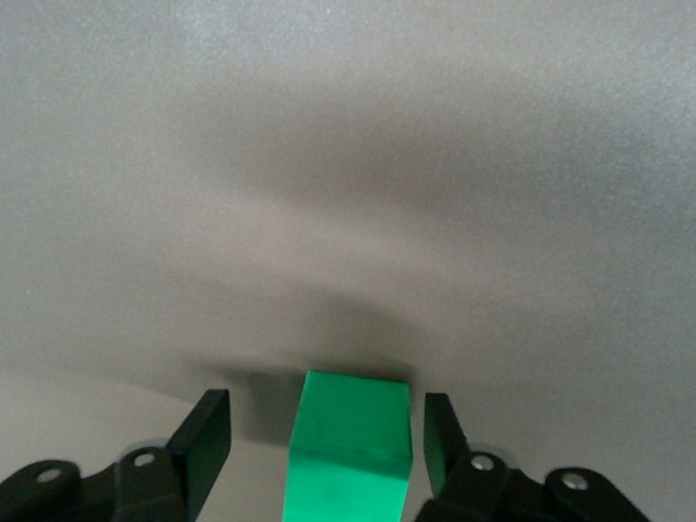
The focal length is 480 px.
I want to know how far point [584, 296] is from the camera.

0.138 metres.

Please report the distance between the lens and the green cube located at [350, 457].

0.127 metres.

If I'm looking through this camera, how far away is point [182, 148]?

0.132 metres.

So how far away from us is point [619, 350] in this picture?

0.143 metres.

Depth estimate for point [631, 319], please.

0.139 metres.

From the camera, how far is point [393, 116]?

0.124 metres.

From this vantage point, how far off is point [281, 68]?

0.122 metres.

